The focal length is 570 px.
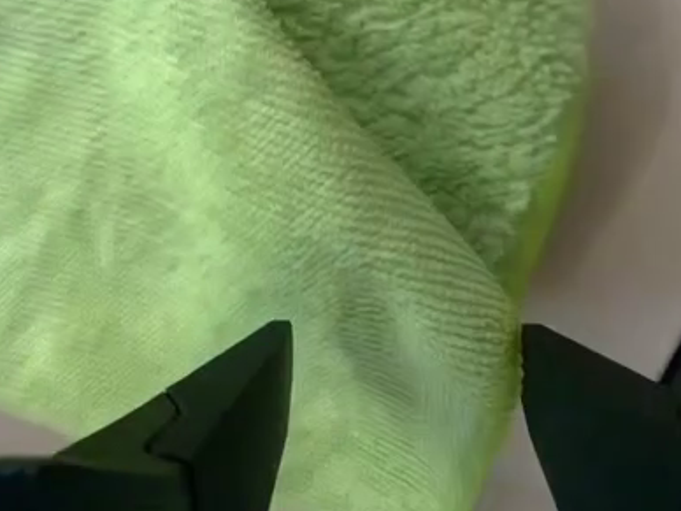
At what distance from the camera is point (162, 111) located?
12.1cm

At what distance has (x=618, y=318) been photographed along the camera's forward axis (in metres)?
0.125

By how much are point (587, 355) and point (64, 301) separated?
0.122 metres

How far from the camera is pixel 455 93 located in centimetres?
11.1

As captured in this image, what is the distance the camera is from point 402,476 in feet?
0.420

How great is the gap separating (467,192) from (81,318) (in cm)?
10.0

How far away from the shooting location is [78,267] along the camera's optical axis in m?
0.140

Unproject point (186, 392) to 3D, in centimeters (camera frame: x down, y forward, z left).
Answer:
(1.8, 7.4, 2.0)

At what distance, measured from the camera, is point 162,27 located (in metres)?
0.114

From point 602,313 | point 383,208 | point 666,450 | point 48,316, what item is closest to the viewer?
point 666,450

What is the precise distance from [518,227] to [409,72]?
3.8cm

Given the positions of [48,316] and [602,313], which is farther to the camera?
[48,316]

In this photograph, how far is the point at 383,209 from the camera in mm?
105

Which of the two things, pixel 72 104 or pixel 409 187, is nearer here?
pixel 409 187

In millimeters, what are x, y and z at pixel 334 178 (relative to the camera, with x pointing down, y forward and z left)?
(-14, 106, 1)

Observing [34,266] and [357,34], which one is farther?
[34,266]

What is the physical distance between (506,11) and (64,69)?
0.093 meters

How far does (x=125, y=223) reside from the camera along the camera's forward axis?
5.25 inches

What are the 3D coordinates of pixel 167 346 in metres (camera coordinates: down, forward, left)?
(0.022, 0.141, 0.042)

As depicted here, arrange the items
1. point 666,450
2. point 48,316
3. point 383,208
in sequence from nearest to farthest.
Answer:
point 666,450
point 383,208
point 48,316

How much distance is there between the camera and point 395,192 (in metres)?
0.105

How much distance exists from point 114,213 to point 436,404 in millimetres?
84

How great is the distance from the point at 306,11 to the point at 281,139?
0.027 metres
